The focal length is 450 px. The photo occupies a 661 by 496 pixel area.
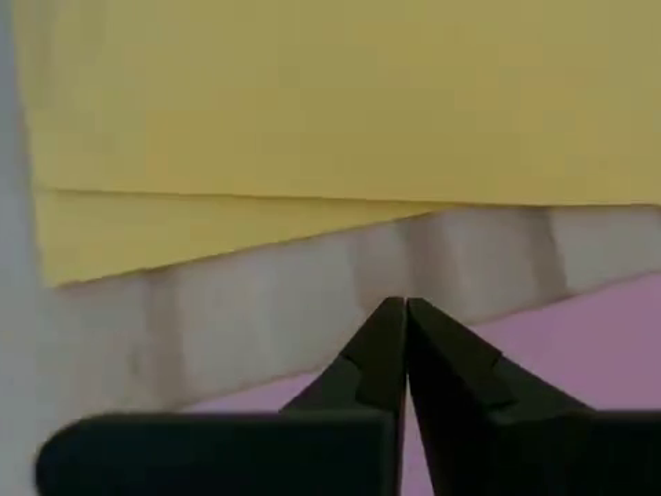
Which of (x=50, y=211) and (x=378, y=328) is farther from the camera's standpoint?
(x=50, y=211)

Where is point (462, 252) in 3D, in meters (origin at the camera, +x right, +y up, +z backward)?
(0.056, -0.002, -0.186)

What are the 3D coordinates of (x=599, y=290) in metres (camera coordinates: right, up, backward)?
(0.114, -0.018, -0.181)

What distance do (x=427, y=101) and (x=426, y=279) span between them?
0.078 metres

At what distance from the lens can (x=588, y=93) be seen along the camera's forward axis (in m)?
0.192

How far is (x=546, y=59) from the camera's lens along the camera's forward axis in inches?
7.68

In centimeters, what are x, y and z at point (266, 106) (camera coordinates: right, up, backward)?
(-2.7, 6.1, -19.8)

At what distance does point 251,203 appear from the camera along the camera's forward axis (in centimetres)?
19.4

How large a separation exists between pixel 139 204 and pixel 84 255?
3.1cm

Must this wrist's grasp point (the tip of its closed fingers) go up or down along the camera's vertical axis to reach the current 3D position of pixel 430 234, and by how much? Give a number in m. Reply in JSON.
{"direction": "up", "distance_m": 0.024}

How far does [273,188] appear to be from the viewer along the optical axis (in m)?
0.193

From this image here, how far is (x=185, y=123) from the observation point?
0.654ft

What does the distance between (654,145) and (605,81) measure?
0.117 ft

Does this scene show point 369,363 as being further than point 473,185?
No

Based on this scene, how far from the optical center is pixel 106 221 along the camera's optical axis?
196mm

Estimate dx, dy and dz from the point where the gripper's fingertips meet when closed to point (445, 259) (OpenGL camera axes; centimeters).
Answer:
(3.0, 1.4, -7.8)

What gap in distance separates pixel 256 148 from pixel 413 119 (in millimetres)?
69

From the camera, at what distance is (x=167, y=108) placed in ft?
0.659

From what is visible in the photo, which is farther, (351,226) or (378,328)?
(351,226)

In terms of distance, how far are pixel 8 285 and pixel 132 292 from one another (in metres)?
0.052

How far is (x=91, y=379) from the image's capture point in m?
0.188

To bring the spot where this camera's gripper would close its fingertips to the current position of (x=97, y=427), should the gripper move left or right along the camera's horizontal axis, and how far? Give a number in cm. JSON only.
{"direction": "left", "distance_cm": 3.7}

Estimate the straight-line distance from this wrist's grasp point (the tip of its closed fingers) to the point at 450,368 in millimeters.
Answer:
39

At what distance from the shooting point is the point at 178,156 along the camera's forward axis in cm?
19.7

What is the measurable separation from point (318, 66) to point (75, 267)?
0.441 feet
